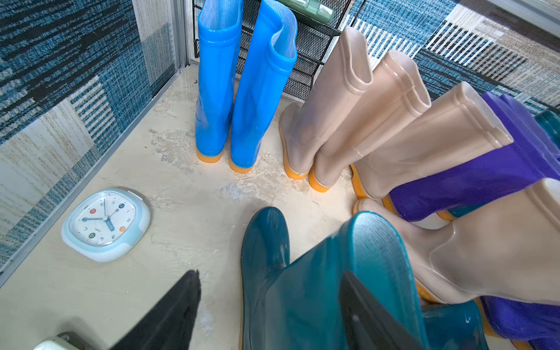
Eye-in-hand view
Say which is more distant from the camera: the spot at pixel (x=193, y=54) or the spot at pixel (x=39, y=251). The spot at pixel (x=193, y=54)
please estimate depth for the spot at pixel (x=282, y=225) About 35.8 cm
camera to the spot at pixel (x=260, y=162) distance pls About 47.9 cm
Which is closer to where the photo was taken from, the spot at pixel (x=137, y=25) or the spot at pixel (x=173, y=92)? The spot at pixel (x=137, y=25)
Tell me how far into the scene the spot at pixel (x=262, y=120) sits, measured from the camera. About 30.2 cm
In the actual world, the spot at pixel (x=137, y=25) is how far from the spot at pixel (x=282, y=225)? About 49.8 cm
